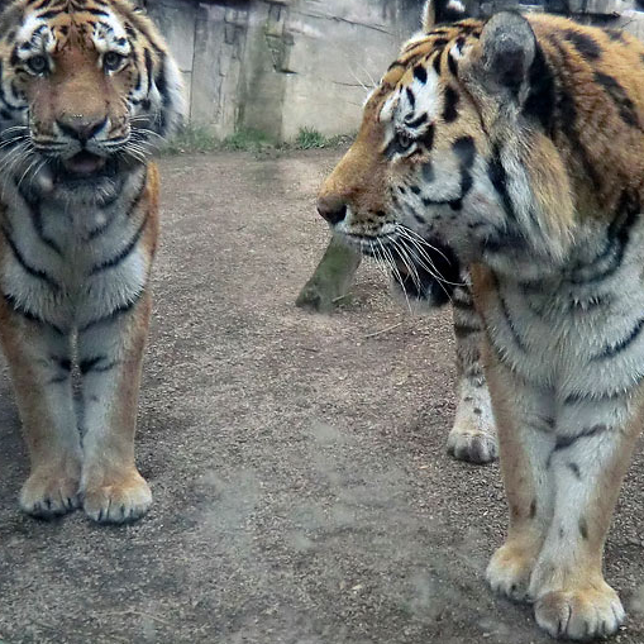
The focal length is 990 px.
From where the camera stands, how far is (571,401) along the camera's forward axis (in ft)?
8.00

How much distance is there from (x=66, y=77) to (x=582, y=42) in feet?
4.55

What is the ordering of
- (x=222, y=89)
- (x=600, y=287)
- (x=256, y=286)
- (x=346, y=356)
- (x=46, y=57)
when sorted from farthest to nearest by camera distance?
(x=222, y=89), (x=256, y=286), (x=346, y=356), (x=46, y=57), (x=600, y=287)

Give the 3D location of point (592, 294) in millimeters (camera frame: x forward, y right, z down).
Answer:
(2283, 623, -64)

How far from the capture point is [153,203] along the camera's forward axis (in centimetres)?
322

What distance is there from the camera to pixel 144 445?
3399 millimetres

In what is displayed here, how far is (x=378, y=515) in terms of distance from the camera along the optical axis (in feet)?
9.69

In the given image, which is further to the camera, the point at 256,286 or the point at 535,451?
the point at 256,286

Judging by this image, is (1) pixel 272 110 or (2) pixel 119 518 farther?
(1) pixel 272 110

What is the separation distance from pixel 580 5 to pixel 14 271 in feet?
29.0

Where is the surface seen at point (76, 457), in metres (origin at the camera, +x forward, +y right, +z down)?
(3.05, -0.75, 0.41)

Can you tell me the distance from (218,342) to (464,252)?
89.5 inches

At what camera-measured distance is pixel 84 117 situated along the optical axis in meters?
2.66

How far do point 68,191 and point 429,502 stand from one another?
4.64ft

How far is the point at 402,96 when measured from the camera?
2207 millimetres

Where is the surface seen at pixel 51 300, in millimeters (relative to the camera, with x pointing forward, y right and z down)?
(2954, -805, -64)

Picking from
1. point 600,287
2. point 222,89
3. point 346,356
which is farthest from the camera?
point 222,89

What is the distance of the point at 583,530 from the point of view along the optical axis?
2.40 metres

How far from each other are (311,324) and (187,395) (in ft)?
3.20

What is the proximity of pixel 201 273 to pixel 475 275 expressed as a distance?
2.99 metres

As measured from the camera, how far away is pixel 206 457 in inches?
131

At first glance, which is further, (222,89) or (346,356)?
(222,89)

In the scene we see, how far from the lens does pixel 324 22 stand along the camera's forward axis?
960 centimetres
